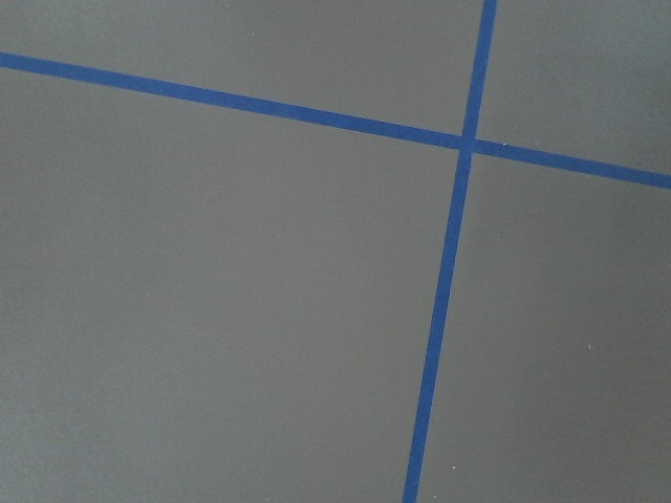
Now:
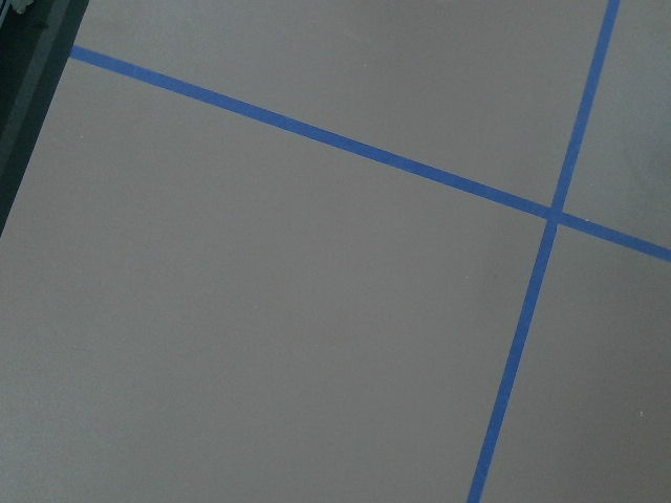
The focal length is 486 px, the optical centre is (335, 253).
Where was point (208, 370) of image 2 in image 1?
[109, 368]
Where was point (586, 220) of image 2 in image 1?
[503, 144]
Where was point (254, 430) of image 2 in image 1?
[170, 423]
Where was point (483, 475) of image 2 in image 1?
[424, 433]
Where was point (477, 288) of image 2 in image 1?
[391, 237]
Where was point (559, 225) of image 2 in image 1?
[473, 155]
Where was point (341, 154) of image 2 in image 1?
[217, 111]
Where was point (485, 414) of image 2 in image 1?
[418, 370]
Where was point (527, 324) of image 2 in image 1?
[451, 268]
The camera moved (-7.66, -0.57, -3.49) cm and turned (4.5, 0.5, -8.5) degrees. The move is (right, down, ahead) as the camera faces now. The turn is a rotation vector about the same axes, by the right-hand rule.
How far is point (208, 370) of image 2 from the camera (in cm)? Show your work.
Same point in image 1: (109, 368)
Lens distortion: small
With the camera's turn undone = (109, 368) rotated by (-4.5, -0.5, 8.5) degrees = (82, 373)
Parallax in x = 82 − 208 = -126 px
Pixels from centre = 82 − 335 = -253 px
Depth = (focal length × move right − pixels from centre × move ahead) ÷ parallax = (486 × (-7.66) − (-253) × (-3.49)) ÷ (-126) = (-3722.76 − 882.97) ÷ (-126) = -4605.73 ÷ (-126) = 36.6 cm
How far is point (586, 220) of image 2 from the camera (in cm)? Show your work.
Same point in image 1: (503, 144)
Lens distortion: small
With the camera's turn undone = (503, 144) rotated by (-4.5, -0.5, 8.5) degrees = (507, 209)
Parallax in x = 507 − 586 = -79 px
Pixels from centre = 507 − 335 = 172 px
Depth = (focal length × move right − pixels from centre × move ahead) ÷ parallax = (486 × (-7.66) − 172 × (-3.49)) ÷ (-79) = (-3722.76 − (-600.28)) ÷ (-79) = -3122.48 ÷ (-79) = 39.5 cm
